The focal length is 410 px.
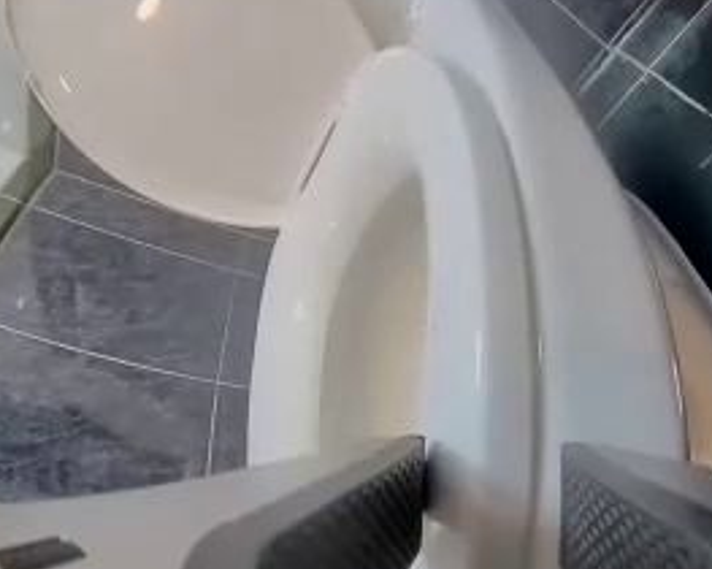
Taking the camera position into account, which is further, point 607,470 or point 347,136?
point 347,136

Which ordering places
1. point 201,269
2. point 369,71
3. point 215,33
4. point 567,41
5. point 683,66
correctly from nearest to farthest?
point 369,71 < point 215,33 < point 683,66 < point 567,41 < point 201,269

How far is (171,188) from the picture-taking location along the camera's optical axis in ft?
1.64

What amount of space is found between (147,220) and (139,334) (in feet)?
0.80

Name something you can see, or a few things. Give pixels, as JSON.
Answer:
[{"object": "seat", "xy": [483, 345]}]

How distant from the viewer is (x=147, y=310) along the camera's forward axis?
0.69m

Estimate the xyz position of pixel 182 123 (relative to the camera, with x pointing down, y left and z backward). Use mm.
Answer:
(-170, 198, -444)

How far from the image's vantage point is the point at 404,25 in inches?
13.50

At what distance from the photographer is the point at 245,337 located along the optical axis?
29.43 inches

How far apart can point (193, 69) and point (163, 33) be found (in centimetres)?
4.8

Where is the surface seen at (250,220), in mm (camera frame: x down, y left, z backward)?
(-73, 127, -502)

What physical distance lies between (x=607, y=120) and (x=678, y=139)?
146 mm

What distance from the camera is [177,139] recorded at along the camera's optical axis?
0.46m

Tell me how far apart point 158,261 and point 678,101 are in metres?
0.89

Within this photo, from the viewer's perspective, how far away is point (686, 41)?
400 millimetres

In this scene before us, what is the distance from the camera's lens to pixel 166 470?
0.56 m

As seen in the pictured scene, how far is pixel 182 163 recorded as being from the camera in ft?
1.57

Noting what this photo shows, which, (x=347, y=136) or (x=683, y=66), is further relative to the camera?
(x=683, y=66)
